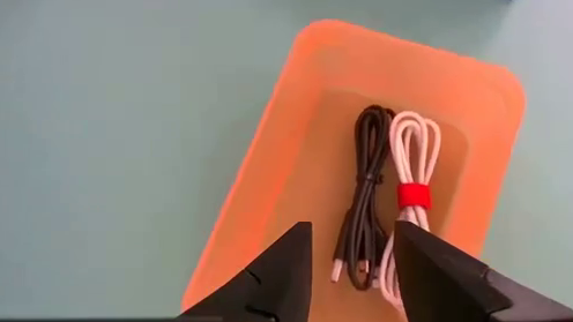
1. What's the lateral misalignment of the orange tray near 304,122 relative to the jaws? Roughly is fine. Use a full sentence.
The side-to-side move that centers the gripper on the orange tray near 304,122 is 27 mm to the left.
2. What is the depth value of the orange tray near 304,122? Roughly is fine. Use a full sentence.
From where the picture was taken, the orange tray near 304,122 is about 266 mm away.
